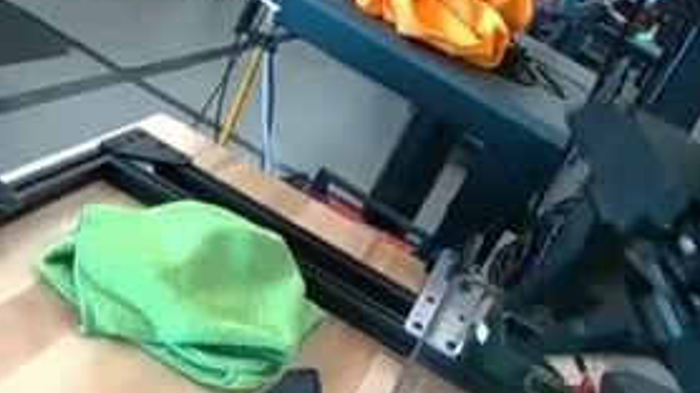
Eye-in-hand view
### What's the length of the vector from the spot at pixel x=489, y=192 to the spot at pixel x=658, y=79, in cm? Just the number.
40.9

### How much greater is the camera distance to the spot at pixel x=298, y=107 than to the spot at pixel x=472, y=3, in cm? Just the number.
243.4

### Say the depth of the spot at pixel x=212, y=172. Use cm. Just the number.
79.9

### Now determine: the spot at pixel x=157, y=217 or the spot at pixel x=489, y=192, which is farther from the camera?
spot at pixel x=489, y=192

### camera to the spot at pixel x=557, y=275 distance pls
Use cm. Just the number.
43.4

